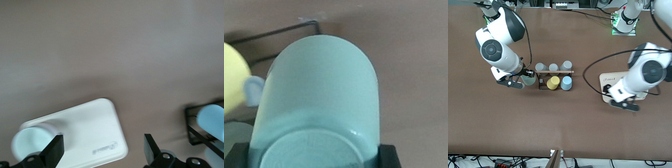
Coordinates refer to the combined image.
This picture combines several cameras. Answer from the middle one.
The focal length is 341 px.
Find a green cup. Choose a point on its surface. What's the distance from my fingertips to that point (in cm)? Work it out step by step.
Where the fingertips would meet: pixel (316, 161), depth ≈ 16.4 cm
Green cup: pixel (315, 142), depth ≈ 13.6 cm
Forward = object depth − fingertip depth = 13.6 − 16.4 = -2.8 cm
Right of the fingertips ≈ 0.1 cm
Down from the fingertips ≈ -1.7 cm
Straight-line distance = √(forward² + right² + down²) = √((-2.8)² + 0.1² + (-1.7)²) = 3.3 cm
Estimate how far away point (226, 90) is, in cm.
32.0
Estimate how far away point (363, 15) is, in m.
0.405
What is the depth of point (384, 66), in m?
0.423
